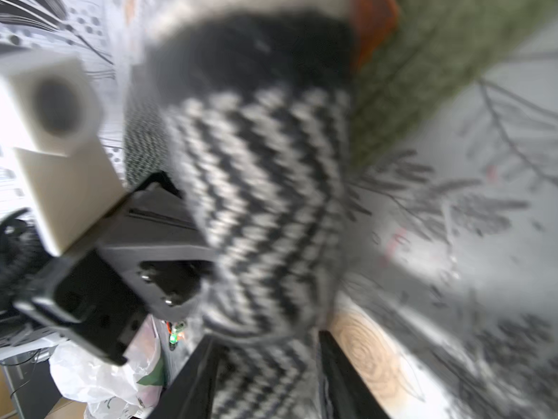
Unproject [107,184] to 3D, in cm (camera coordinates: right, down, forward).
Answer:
(-9.8, -1.3, 13.1)

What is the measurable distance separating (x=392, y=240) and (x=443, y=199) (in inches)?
0.87

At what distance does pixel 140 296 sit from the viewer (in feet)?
0.445

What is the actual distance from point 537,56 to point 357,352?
4.47 inches

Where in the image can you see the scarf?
[261,198]

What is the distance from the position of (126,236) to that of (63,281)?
0.100ft

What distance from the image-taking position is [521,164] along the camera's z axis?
63mm

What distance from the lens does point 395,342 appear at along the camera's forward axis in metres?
0.099

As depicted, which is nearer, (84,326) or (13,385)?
(84,326)

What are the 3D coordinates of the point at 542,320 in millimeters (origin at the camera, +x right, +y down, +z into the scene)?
(68, 27, 66)

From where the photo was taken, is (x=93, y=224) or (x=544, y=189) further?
(x=93, y=224)

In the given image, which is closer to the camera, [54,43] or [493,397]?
[493,397]

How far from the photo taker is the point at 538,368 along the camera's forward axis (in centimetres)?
6.8

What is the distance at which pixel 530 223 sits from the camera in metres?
0.064

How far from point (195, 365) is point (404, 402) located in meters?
0.087

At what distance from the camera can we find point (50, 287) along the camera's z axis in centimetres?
10.0

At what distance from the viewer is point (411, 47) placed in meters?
0.075

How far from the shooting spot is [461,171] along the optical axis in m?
0.072
